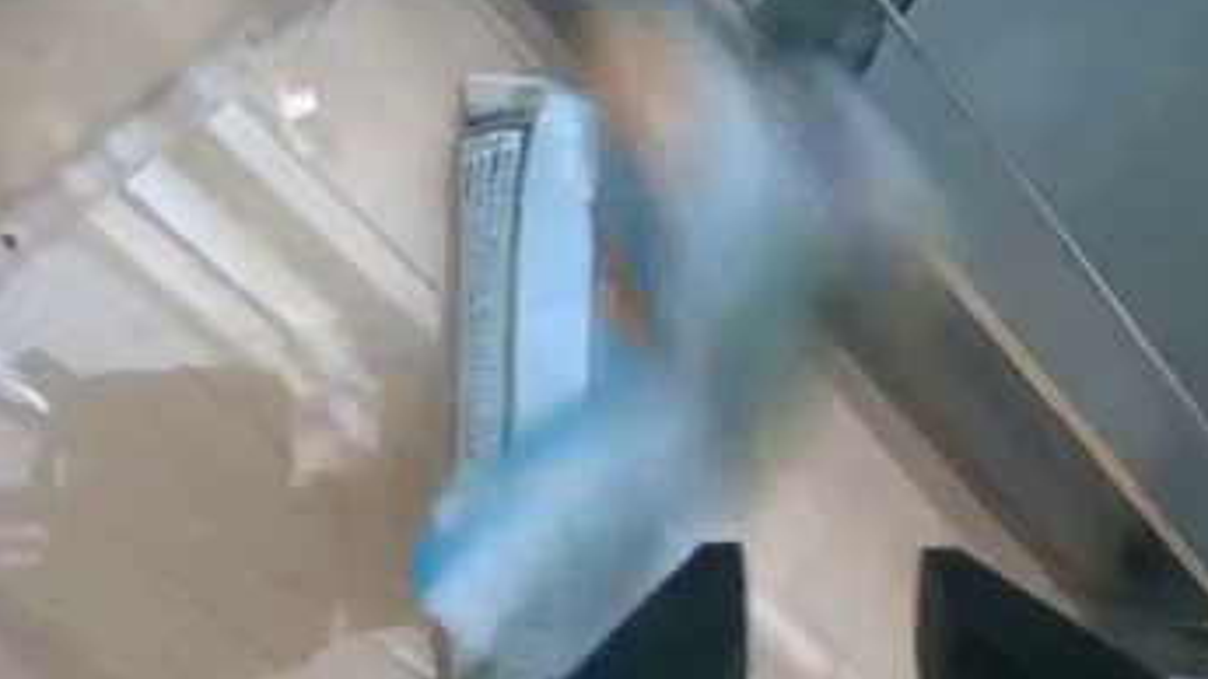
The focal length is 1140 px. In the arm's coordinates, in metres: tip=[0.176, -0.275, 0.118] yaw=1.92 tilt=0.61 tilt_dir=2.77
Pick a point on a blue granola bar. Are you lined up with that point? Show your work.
Blue granola bar: pixel (554, 512)
Going straight down, the gripper lands at: (531, 566)
Error right in the picture ~ 0.004 m
Error up in the picture ~ 0.010 m
Picture right, in the arm's axes = (cos(yaw), sin(yaw)) = (cos(1.92), sin(1.92)) = (-0.342, 0.940)
Picture up, in the arm's axes = (-sin(yaw), cos(yaw)) = (-0.940, -0.342)
Move = error right * picture right + error up * picture up = 0.004 * (-0.342, 0.940) + 0.010 * (-0.940, -0.342) = (-0.011, 0.000) m
Target = tip + move = (0.176, -0.275) + (-0.011, 0.000) = (0.165, -0.275) m
Length of the move = sqrt((-0.011)**2 + 0.000**2) = 0.011 m
Lined up (within 0.02 m)? 0.011 < 0.02, so yes
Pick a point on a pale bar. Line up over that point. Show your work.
Pale bar: pixel (498, 278)
Going straight down, the gripper lands at: (531, 566)
Error right in the picture ~ -0.007 m
Error up in the picture ~ 0.053 m
Picture right, in the arm's axes = (cos(yaw), sin(yaw)) = (cos(1.92), sin(1.92)) = (-0.342, 0.940)
Picture up, in the arm's axes = (-sin(yaw), cos(yaw)) = (-0.940, -0.342)
Move = error right * picture right + error up * picture up = -0.007 * (-0.342, 0.940) + 0.053 * (-0.940, -0.342) = (-0.047, -0.025) m
Target = tip + move = (0.176, -0.275) + (-0.047, -0.025) = (0.129, -0.300) m
Length of the move = sqrt((-0.047)**2 + (-0.025)**2) = 0.053 m
Already lined up (within 0.02 m)? 0.053 >= 0.02, so no
